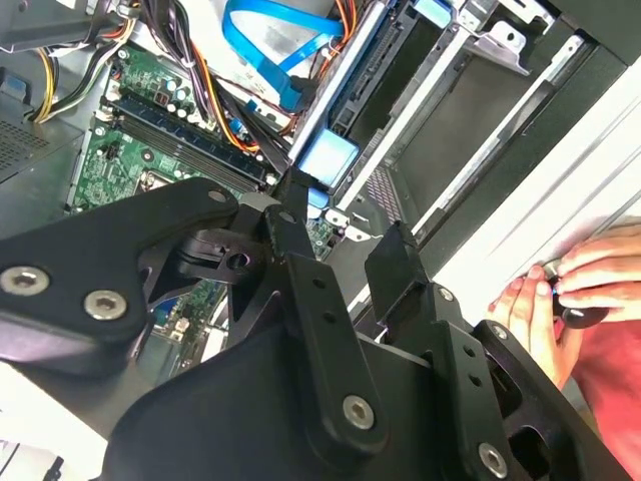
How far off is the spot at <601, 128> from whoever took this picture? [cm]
35.8cm

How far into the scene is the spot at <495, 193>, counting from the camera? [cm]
20.1cm

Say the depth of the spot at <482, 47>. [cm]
21.4cm

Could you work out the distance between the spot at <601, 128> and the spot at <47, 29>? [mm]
431mm

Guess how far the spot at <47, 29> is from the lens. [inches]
8.5in

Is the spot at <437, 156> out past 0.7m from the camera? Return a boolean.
false

